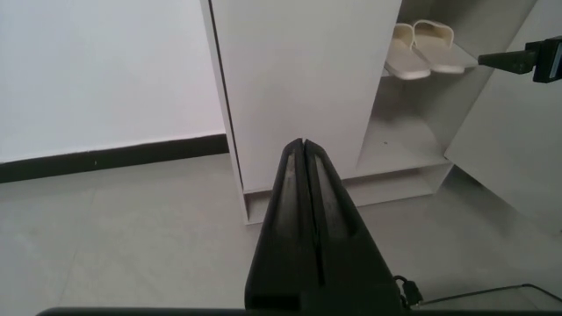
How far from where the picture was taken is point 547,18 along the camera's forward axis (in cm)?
37.9

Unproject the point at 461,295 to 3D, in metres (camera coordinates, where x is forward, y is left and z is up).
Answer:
(0.559, -0.364, -0.268)

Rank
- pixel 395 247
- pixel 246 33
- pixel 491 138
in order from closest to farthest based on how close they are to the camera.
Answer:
pixel 246 33 < pixel 491 138 < pixel 395 247

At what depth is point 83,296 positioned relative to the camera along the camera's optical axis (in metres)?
0.554

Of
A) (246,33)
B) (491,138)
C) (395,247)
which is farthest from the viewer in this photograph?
(395,247)

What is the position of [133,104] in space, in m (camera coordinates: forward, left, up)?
(0.637, 0.325, 0.126)

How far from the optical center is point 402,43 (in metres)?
0.534

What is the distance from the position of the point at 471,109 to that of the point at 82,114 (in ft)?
2.613

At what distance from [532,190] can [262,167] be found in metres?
0.454

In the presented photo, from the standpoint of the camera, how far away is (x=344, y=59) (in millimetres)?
377

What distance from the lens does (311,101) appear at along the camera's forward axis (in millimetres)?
416

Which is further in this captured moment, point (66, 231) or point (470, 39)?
point (66, 231)

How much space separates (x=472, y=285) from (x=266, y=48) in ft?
1.990

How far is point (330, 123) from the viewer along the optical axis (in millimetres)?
455

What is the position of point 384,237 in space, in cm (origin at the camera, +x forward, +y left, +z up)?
(63.3, -23.5, -17.1)

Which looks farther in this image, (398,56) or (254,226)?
(254,226)

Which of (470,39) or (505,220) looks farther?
(505,220)

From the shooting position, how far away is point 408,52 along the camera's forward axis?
51.3 cm

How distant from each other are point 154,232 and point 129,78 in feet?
1.104

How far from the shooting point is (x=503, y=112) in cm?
46.5

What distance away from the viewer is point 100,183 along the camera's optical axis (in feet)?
2.318

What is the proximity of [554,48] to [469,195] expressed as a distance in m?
0.525

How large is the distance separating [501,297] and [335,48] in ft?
1.942
